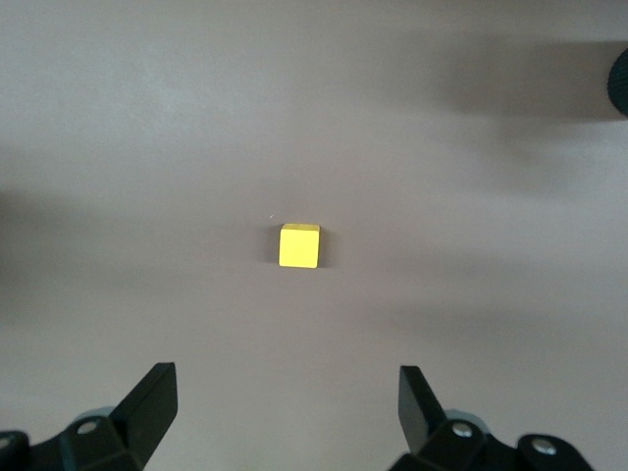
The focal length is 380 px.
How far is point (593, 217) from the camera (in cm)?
51.1
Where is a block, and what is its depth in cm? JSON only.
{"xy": [299, 245], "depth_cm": 48.8}
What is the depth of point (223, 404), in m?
0.591
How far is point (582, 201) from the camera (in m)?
0.508
